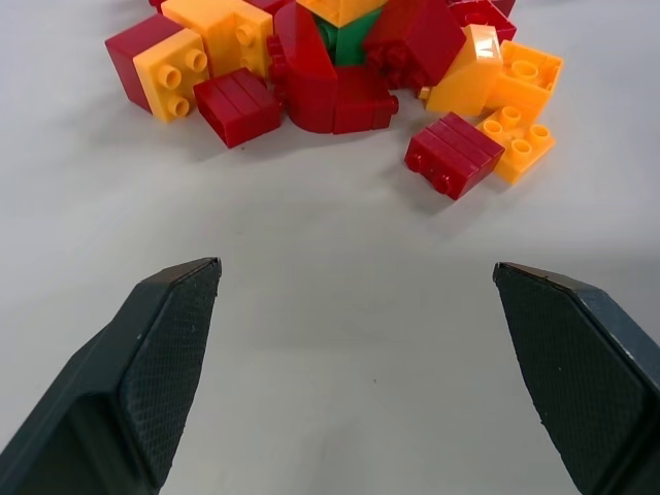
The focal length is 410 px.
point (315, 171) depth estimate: 7.3 in.
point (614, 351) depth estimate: 2.5 in.
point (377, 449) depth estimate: 4.8 in.
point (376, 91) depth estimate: 7.4 in.
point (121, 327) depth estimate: 2.6 in.
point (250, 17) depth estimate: 7.1 in.
